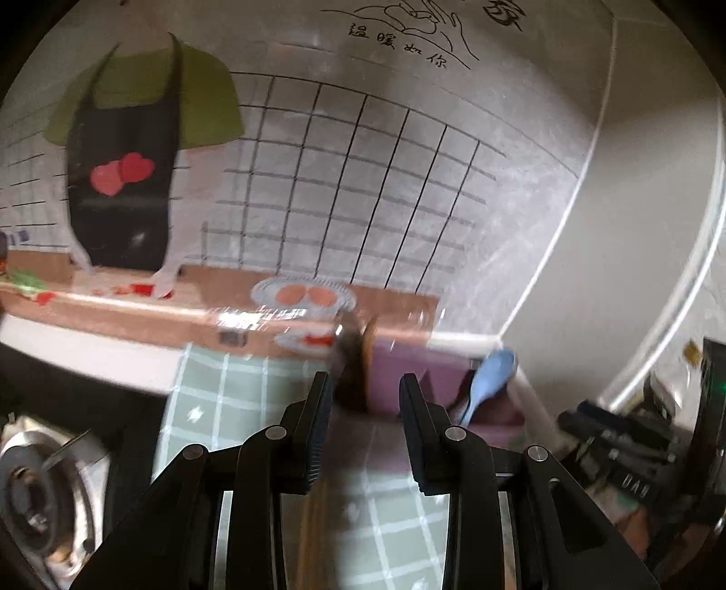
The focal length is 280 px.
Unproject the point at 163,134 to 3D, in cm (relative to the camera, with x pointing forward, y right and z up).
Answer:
(16.5, -18.0, 15.5)

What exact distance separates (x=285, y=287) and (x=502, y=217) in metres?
0.26

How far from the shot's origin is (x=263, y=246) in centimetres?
26.0

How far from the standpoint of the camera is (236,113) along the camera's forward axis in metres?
0.18

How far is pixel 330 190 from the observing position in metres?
0.24

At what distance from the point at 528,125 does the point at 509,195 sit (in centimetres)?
9.0

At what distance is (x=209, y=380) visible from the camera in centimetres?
27.0

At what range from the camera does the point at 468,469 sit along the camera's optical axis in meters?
0.06

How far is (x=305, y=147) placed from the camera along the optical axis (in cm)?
21.1

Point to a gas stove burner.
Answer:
[32,490]

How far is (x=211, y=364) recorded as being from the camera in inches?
11.31

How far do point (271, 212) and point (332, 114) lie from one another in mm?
106

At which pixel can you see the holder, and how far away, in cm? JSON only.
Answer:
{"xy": [409, 386], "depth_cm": 10.6}

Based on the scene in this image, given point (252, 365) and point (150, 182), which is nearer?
point (150, 182)

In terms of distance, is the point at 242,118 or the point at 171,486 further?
the point at 242,118

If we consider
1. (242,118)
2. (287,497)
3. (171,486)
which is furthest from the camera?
(287,497)

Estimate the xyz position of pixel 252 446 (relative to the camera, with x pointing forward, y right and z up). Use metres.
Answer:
(0.066, -0.031, -0.039)

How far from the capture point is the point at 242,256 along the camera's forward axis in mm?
261

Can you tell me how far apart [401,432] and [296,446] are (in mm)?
147
